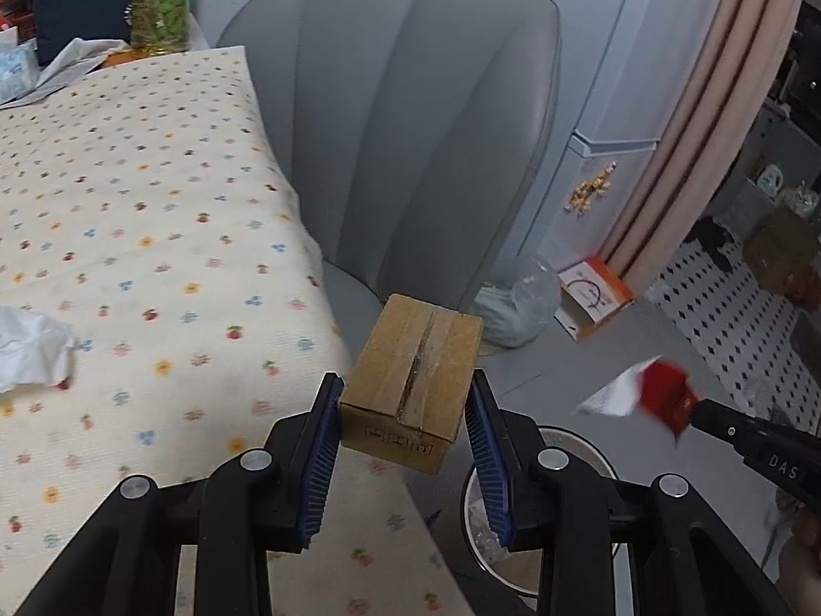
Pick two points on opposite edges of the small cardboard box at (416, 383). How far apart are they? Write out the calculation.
Real size ≈ 3.1 cm
Edge pixels: (354, 366), (465, 398)
Apparent size = sqrt((465 - 354)^2 + (398 - 366)^2) = 116 px
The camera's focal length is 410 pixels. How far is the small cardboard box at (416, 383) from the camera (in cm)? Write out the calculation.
Depth = focal length * real size / apparent size = 410 * 3.1 / 116 = 11.0 cm
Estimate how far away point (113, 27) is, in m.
0.398
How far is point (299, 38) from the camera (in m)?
0.483
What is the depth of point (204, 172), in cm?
25.6
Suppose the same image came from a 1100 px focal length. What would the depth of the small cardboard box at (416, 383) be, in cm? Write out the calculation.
Depth = focal length * real size / apparent size = 1100 * 3.1 / 116 = 29.4 cm
